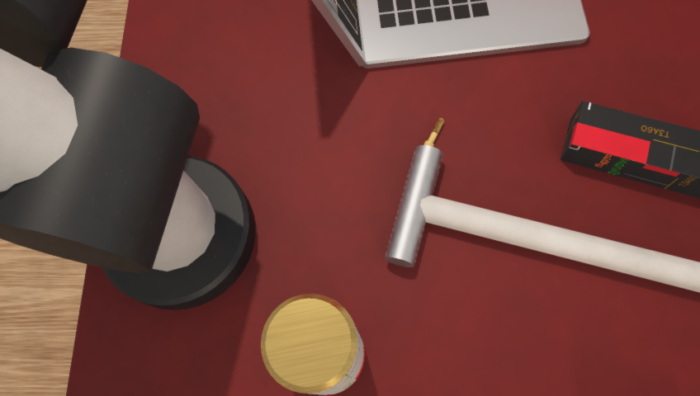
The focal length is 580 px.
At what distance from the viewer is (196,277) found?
0.500 m

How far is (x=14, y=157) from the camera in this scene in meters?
0.320

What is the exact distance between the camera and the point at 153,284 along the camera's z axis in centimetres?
50.1

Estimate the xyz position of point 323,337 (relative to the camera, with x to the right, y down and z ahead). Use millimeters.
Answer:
(-18, 93, 391)

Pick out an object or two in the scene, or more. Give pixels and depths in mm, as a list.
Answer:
- hammer [518,232]: 505 mm
- bolt [434,133]: 560 mm
- can [312,346]: 390 mm

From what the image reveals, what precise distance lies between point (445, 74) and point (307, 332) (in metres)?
0.317

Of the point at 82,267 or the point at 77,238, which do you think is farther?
the point at 82,267

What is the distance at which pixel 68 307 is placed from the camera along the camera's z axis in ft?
4.511

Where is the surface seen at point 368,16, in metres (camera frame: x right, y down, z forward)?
(0.019, -0.189, 0.604)

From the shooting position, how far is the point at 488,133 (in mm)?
565

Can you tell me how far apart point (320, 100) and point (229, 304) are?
0.219 metres

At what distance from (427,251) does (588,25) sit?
0.285 meters

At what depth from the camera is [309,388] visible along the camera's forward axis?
382mm

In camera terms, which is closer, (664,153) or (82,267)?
(664,153)

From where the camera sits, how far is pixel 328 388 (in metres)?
0.389

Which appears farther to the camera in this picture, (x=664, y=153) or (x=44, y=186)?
(x=664, y=153)

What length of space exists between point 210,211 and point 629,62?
0.431 meters

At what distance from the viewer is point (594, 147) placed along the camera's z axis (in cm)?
51.2
